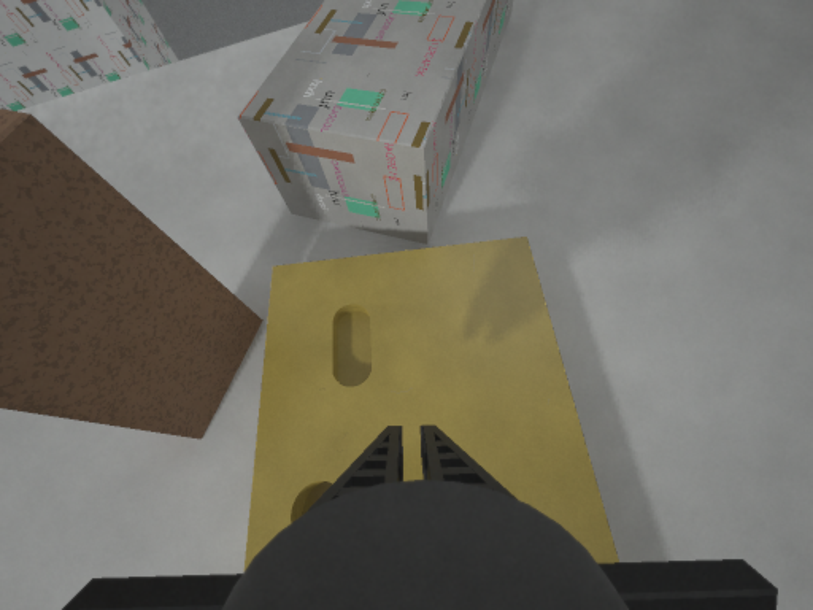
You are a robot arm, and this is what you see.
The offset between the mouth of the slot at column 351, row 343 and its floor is 0.8 centimeters.
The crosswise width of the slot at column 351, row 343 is 1.8 centimeters.
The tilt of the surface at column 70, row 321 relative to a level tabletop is 90°.
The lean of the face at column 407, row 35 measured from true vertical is 90°.
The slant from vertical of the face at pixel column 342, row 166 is 0°.
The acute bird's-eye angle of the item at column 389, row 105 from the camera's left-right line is 72°.
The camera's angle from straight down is 26°.
